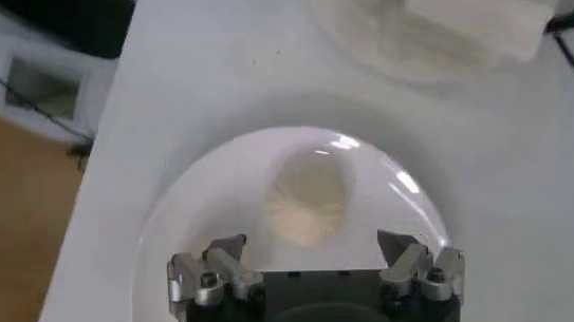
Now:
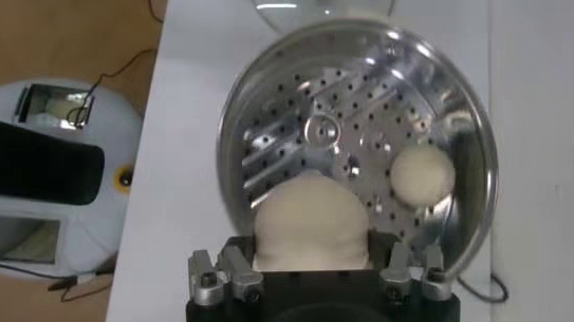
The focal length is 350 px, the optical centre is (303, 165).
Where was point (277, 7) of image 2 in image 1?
out of view
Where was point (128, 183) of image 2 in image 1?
hidden
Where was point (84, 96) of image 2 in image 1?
out of view
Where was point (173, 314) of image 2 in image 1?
[198, 100]
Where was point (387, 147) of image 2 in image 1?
out of view
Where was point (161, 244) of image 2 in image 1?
[191, 10]
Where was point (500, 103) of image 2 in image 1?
out of view
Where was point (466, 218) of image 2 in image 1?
out of view
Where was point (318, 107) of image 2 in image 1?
out of view
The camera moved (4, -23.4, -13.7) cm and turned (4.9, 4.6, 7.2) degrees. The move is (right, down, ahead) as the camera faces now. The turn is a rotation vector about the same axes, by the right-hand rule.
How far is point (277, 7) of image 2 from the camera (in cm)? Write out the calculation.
Match in image 1: out of view, so can't triangulate
Depth ≈ 61.7 cm
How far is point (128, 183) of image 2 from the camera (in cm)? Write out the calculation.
Match in image 1: hidden, so can't triangulate
Depth ≈ 97.2 cm
